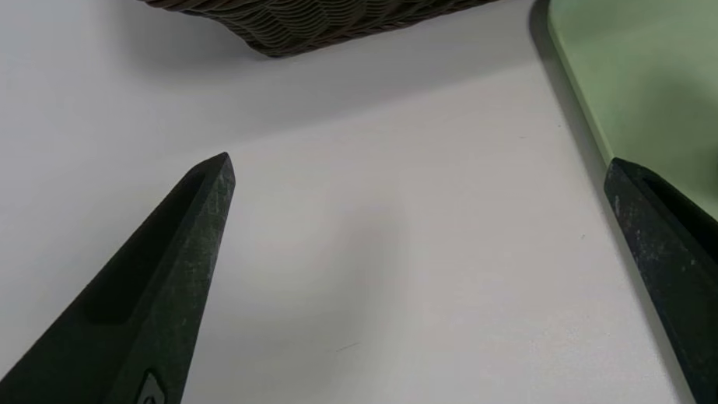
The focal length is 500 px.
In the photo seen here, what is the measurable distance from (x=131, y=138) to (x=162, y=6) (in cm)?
11.7

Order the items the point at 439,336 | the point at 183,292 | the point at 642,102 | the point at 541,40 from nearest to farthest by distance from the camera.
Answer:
the point at 183,292, the point at 439,336, the point at 642,102, the point at 541,40

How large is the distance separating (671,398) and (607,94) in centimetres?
15.4

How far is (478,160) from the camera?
0.873ft

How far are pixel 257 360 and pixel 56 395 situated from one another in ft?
0.621

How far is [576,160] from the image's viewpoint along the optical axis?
0.259m

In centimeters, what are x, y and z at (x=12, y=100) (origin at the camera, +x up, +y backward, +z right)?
(6.4, -31.8, -21.7)

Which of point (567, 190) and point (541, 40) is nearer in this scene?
point (567, 190)

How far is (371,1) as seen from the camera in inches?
10.16

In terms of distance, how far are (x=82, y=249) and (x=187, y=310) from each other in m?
0.222

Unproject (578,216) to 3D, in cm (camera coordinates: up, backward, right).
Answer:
(-0.7, -25.0, 11.1)

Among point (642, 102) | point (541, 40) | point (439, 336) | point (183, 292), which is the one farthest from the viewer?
point (541, 40)

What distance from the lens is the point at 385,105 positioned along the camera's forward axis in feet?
0.933

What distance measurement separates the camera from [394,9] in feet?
0.918

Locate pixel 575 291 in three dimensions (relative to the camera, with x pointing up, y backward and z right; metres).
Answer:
(-0.043, -0.238, 0.104)

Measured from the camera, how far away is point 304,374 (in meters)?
0.242

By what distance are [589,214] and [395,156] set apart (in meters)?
0.104

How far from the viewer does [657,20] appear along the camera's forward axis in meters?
0.279

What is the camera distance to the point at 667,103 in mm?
262

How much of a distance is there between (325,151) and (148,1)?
114mm

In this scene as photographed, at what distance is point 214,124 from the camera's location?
0.294 m

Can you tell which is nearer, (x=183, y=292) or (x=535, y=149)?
(x=183, y=292)
